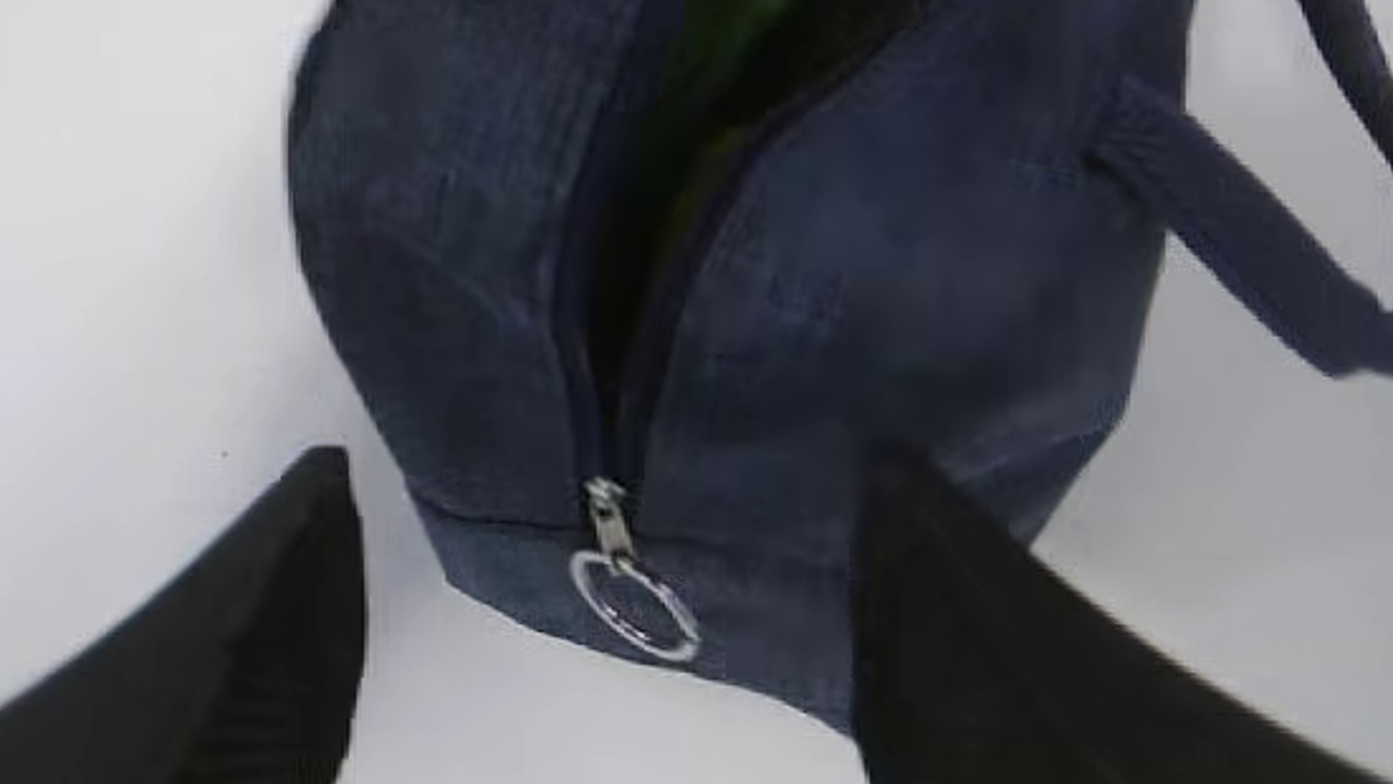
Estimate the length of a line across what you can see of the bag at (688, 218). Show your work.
Actual size ≈ 15.5 cm
Endpoints: (297, 218), (1293, 218)
Size in the image = 1293 - 297 = 996 px
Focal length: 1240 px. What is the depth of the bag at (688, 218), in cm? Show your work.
Distance from the camera = focal length × actual size / size in the image = 1240 × 15.5 / 996 = 19.3 cm
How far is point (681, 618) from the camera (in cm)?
25.7
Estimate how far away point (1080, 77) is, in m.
0.18
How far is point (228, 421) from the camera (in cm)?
38.6
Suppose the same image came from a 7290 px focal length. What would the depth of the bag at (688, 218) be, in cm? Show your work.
Distance from the camera = focal length × actual size / size in the image = 7290 × 15.5 / 996 = 113.4 cm
